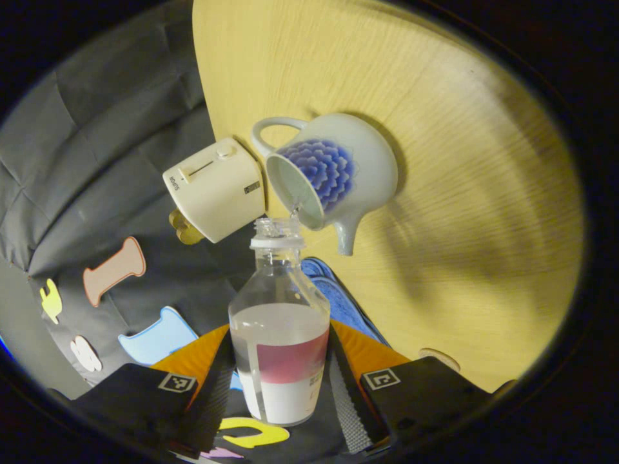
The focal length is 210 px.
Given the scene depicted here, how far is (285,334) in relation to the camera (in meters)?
0.095

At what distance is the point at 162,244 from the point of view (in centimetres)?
49.3

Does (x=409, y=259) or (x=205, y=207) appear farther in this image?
(x=205, y=207)

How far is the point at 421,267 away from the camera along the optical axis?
0.182m

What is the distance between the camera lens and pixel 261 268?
117 mm

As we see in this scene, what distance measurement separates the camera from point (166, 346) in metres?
0.405

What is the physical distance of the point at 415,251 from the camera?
178 mm

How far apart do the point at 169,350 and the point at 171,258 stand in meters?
0.327

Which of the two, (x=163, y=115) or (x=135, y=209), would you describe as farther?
(x=135, y=209)

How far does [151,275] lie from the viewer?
18.15 inches

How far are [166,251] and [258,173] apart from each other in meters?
0.401

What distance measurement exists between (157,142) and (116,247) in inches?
16.84

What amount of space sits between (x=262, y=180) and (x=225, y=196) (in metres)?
0.082

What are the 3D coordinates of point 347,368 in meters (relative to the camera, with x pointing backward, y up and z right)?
(-0.083, -0.078, 0.023)

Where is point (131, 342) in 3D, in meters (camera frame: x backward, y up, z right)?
(-0.374, -0.411, -0.545)

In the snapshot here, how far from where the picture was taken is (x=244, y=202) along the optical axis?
391 mm

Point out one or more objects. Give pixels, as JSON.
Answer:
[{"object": "water bottle", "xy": [280, 348]}, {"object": "teapot", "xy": [330, 170]}, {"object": "wooden table", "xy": [442, 193]}]

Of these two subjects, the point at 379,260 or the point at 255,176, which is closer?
the point at 379,260
